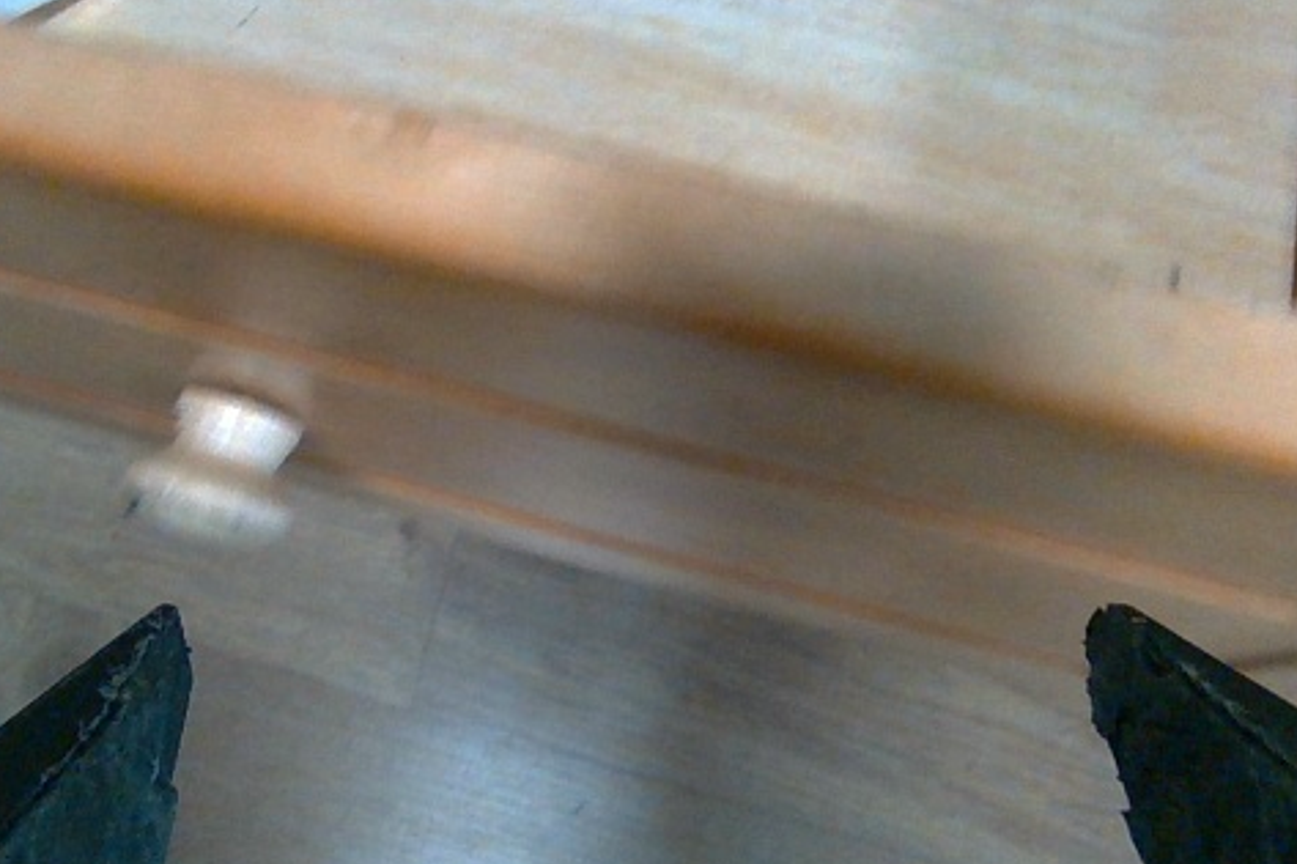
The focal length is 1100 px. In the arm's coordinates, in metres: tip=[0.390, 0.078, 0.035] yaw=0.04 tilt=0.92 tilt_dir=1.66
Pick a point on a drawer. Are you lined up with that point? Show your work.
Drawer: pixel (741, 45)
Going straight down, the gripper lands at: (602, 797)
Gap right in the image: about 0.029 m
Gap up in the image: about 0.132 m
Image right, in the arm's axes = (cos(yaw), sin(yaw)) = (cos(0.04), sin(0.04)) = (0.999, 0.040)
Image up, in the arm's axes = (-sin(yaw), cos(yaw)) = (-0.040, 0.999)
Move = gap right * image right + gap up * image up = 0.029 * (0.999, 0.040) + 0.132 * (-0.040, 0.999) = (0.024, 0.133) m
Goal = tip + move = (0.390, 0.078) + (0.024, 0.133) = (0.414, 0.211) m
Length of the move = sqrt(0.024^2 + 0.133^2) = 0.135 m
Lined up (within 0.02 m)? 0.135 >= 0.02, so no
